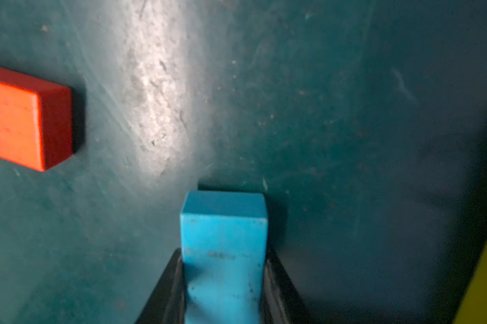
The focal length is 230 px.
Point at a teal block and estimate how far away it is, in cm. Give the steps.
Position in the image: (223, 219)
Edges: (184, 270), (262, 270)
Size in pixels = 262 − 184 = 78 px
True size ≈ 2.7 cm
Distance = focal length × true size ÷ size in pixels = 230 × 2.7 ÷ 78 = 8.0 cm
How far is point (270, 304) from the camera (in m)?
0.08
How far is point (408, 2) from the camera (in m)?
0.06
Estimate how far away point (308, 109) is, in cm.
7.7
